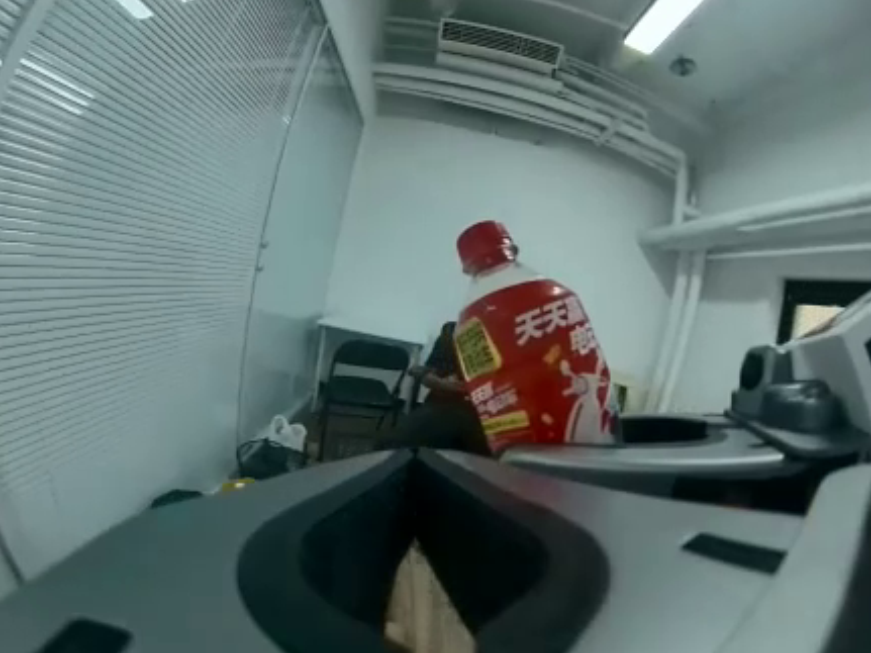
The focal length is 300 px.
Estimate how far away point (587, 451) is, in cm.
8.3
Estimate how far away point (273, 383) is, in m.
1.579
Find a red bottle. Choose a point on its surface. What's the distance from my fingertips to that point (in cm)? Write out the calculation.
Where the fingertips would meet: pixel (432, 444), depth ≈ 11.0 cm
Red bottle: pixel (534, 364), depth ≈ 10.9 cm
Forward = object depth - fingertip depth = 10.9 - 11.0 = -0.1 cm
Right of the fingertips ≈ 3.9 cm
Down from the fingertips ≈ -3.1 cm
Total distance = √(forward² + right² + down²) = √((-0.1)² + 3.9² + (-3.1)²) = 5.0 cm
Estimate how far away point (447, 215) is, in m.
2.244
